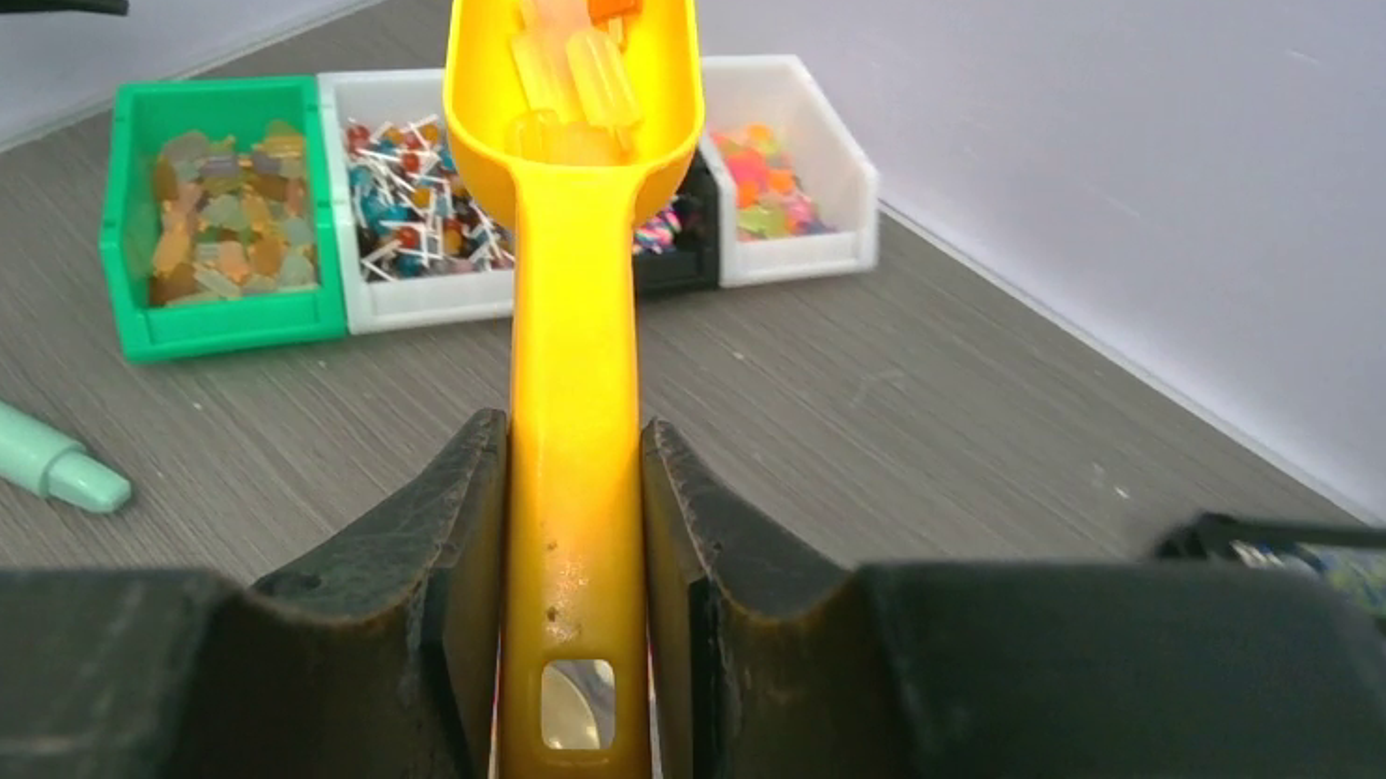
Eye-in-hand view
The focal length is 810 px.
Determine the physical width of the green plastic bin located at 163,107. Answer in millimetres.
My estimate is 121 mm.

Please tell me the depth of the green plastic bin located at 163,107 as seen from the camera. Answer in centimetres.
51.5 cm from the camera.

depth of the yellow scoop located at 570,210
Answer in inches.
Approximately 6.1 in.

